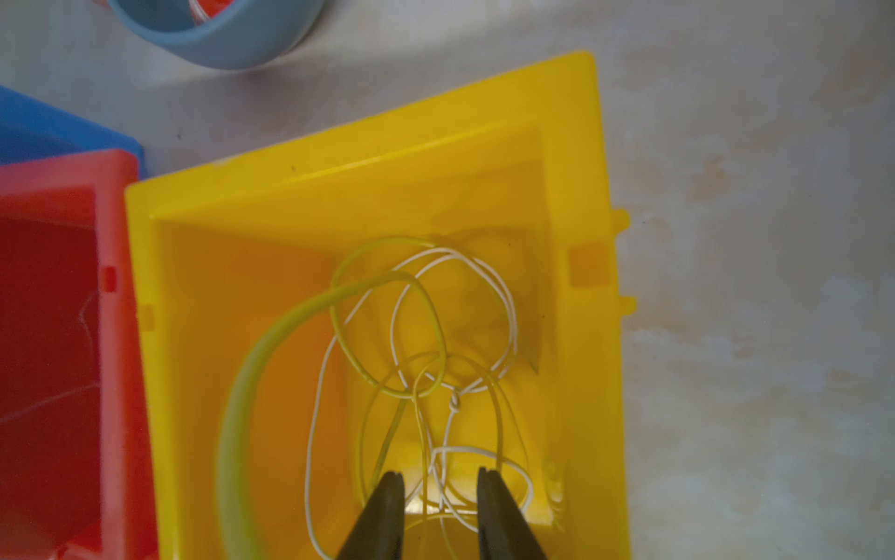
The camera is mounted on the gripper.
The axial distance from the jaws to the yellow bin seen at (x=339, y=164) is 1.4 cm.
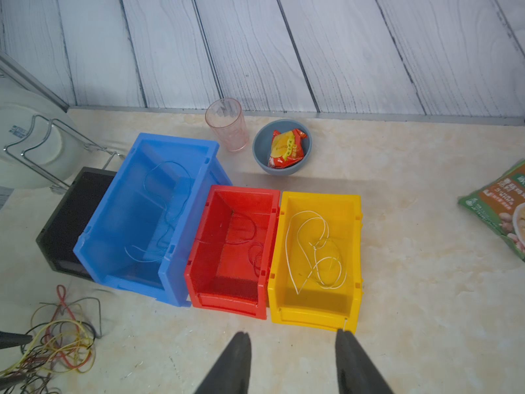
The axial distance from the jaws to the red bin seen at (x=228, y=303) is 17.2 cm.
